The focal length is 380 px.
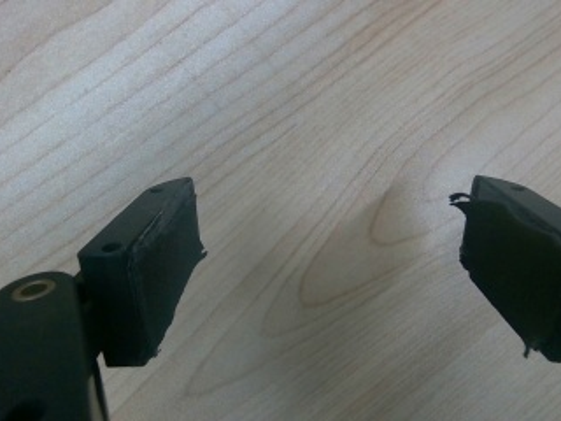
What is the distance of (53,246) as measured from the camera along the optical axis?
12.3 centimetres

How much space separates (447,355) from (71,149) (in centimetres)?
13.7

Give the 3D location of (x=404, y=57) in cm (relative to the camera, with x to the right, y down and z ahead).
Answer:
(4.0, -4.9, 11.9)

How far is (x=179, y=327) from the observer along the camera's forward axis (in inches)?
4.79

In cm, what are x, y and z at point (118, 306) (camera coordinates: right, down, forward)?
(-2.9, 1.7, 7.0)

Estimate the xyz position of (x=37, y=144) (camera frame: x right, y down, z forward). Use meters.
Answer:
(-0.075, -0.020, 0.122)

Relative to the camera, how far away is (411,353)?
0.120m

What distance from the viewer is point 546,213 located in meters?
0.073

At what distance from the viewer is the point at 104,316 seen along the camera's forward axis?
7.1cm

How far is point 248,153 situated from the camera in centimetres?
12.1

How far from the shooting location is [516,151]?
0.119m

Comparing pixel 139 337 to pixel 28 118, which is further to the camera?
pixel 28 118

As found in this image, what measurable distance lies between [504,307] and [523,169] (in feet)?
0.190

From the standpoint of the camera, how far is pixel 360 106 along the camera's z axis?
0.393 feet

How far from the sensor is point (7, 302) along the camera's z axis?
0.221 ft

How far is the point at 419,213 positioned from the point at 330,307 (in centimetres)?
4.2

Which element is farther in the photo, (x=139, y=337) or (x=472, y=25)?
(x=472, y=25)

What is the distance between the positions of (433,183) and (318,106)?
0.045 m

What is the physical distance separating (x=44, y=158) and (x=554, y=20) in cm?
17.0

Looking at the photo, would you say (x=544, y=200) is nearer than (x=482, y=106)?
Yes

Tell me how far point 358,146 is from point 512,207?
5.2cm
